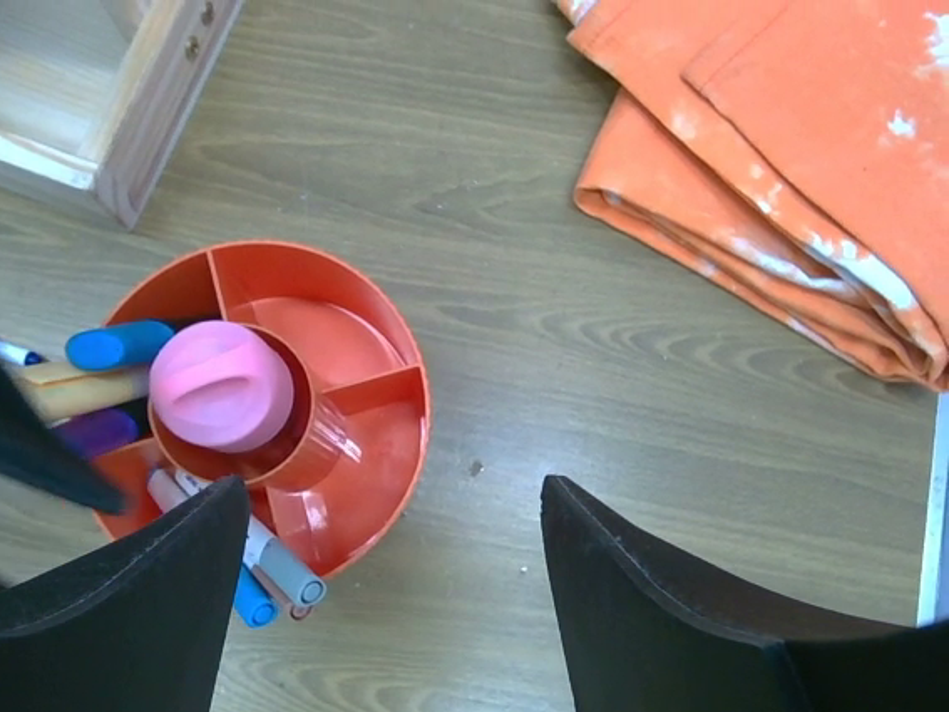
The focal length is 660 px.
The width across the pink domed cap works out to 5 cm.
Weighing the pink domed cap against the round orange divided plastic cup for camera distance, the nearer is the pink domed cap.
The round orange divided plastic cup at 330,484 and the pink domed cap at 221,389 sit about 13 cm from each other.
